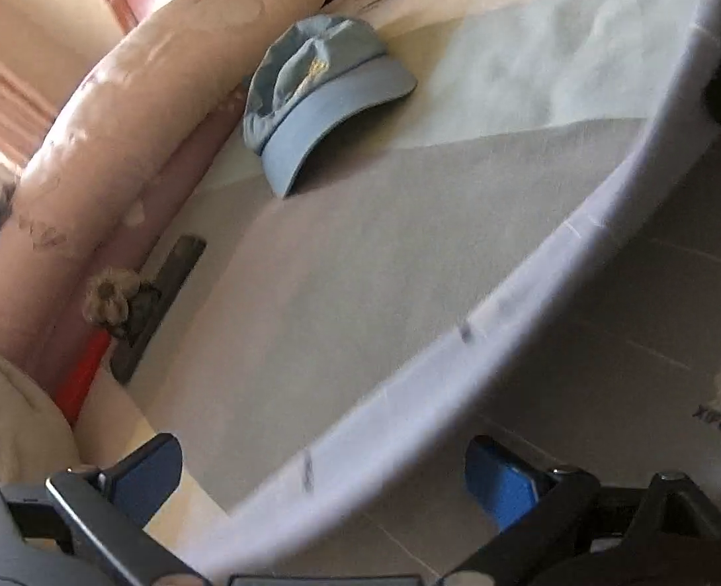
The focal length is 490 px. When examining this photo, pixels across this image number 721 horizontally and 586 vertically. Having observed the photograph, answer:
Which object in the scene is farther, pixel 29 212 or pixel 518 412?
pixel 29 212

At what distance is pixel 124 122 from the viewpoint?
546 millimetres

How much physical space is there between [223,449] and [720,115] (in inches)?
10.72

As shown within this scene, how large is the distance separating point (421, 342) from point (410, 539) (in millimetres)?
82

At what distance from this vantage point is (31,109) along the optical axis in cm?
169.6

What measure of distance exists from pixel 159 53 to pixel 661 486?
28.13 inches

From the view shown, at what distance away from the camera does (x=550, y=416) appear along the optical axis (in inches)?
5.84

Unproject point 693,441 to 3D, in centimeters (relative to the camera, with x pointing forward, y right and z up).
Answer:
(11.0, 9.4, -3.9)

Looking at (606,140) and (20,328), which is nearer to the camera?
(606,140)

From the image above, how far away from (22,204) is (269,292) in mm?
422

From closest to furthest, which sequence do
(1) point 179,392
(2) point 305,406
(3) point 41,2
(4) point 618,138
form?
(4) point 618,138
(2) point 305,406
(1) point 179,392
(3) point 41,2

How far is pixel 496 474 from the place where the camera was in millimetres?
119

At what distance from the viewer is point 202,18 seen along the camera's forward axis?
617 millimetres

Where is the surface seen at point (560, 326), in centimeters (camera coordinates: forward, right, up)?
(16.4, 7.1, -1.1)

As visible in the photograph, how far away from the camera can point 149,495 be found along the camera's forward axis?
0.109 meters

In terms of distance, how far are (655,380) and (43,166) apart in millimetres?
679

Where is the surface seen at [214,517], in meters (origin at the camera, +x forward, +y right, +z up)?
(0.231, -0.075, -0.117)

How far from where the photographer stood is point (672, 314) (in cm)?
13.6

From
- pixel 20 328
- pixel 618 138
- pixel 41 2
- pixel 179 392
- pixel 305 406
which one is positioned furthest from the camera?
pixel 41 2

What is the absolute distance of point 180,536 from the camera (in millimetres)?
239

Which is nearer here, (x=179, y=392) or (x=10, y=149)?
(x=179, y=392)

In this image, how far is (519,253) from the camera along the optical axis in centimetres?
19.6

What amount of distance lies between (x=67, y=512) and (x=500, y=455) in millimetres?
104
